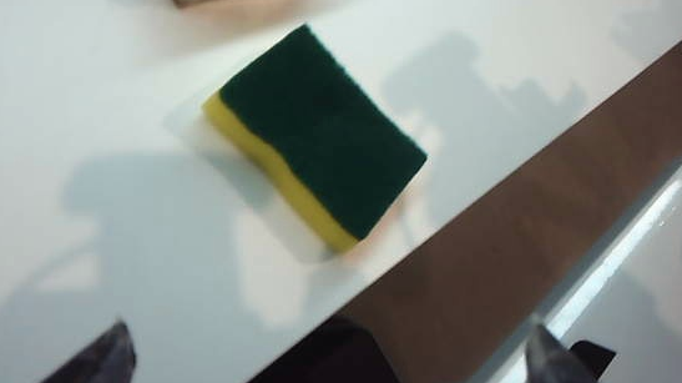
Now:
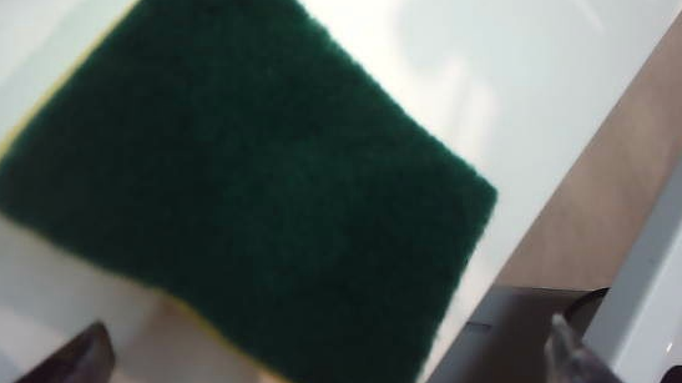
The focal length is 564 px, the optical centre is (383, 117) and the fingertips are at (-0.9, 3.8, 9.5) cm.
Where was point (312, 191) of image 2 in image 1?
[334, 133]
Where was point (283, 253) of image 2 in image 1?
[319, 150]
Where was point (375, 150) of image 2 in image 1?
[365, 123]
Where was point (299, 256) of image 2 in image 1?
[326, 153]
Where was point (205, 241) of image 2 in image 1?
[289, 133]
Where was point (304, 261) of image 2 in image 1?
[328, 156]
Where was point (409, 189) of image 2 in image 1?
[379, 140]
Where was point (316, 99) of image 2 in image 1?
[339, 96]
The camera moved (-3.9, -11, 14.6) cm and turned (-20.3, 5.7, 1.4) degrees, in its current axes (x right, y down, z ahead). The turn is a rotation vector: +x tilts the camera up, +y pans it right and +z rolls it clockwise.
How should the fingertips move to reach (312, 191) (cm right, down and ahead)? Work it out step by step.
Match in image 1: (334, 133)
Lens distortion: small
Without the rotation = (334, 133) rotated by (20.3, -5.7, -1.4) degrees = (270, -73)
Disparity in y = -73 - 191 = -264 px
Pixels from centre = -73 - 117 = -190 px
Depth = (focal length * move down - pixels from centre * move ahead) / disparity = (564 * (-11) - (-190) * 14.6) / (-264) = (-6204 - (-2774)) / (-264) = -3430 / (-264) = 13.0 cm
Right of the camera = (x - centre x) * depth / focal length = (312 - 383) * 13.0 / 564 = -1.6 cm
Down from the camera = (y - centre y) * depth / focal length = (191 - 117) * 13.0 / 564 = 1.7 cm
Offset = (right, down, depth) - fingertips = (-1.6, 1.7, 13.0) - (-0.9, 3.8, 9.5) = (-0.7, -2.1, 3.5) cm
Between the fingers? no
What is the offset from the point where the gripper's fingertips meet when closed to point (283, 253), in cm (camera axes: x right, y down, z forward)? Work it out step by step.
Match in image 1: (319, 150)
Lens distortion: small
Without the rotation = (319, 150) rotated by (20.3, -5.7, -1.4) degrees = (255, -54)
Disparity in y = -54 - 253 = -307 px
Pixels from centre = -54 - 117 = -171 px
Depth = (focal length * move down - pixels from centre * move ahead) / disparity = (564 * (-11) - (-171) * 14.6) / (-307) = (-6204 - (-2496.6)) / (-307) = -3707.4 / (-307) = 12.1 cm
Right of the camera = (x - centre x) * depth / focal length = (283 - 383) * 12.1 / 564 = -2.1 cm
Down from the camera = (y - centre y) * depth / focal length = (253 - 117) * 12.1 / 564 = 2.9 cm
Offset = (right, down, depth) - fingertips = (-2.1, 2.9, 12.1) - (-0.9, 3.8, 9.5) = (-1.2, -0.9, 2.6) cm
Between the fingers? no
